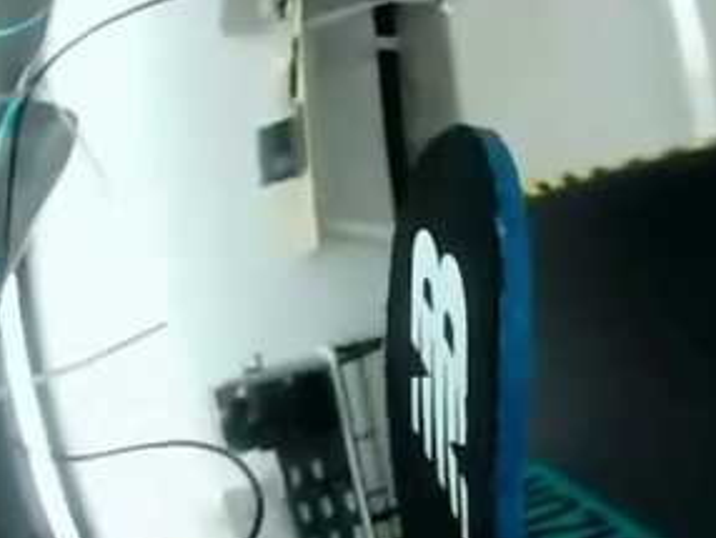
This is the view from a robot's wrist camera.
**At what distance from the camera does the spot at [344, 536] appear?**
roughly 2.67 meters

**What's the depth to the spot at [694, 354]?**
roughly 0.41 meters

**What's the distance to the spot at [677, 166] from the camera position?**
roughly 0.42 meters

**For this image, is the spot at [141, 504] less than 3.7 meters away from the camera?**
yes

